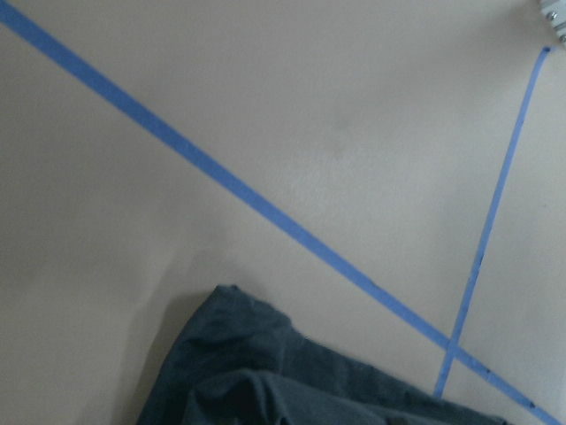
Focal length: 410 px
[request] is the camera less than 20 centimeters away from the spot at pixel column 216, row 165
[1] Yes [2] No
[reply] [2] No
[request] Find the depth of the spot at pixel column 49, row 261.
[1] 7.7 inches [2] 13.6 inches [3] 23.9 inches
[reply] [1] 7.7 inches
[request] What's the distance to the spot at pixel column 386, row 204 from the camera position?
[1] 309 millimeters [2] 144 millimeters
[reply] [1] 309 millimeters
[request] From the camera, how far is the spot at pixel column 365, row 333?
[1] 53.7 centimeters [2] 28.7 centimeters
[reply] [2] 28.7 centimeters
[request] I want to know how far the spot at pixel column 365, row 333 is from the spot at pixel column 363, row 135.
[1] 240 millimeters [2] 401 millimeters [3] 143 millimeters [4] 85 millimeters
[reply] [3] 143 millimeters
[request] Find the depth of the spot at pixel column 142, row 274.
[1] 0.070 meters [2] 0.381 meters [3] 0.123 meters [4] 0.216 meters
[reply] [4] 0.216 meters
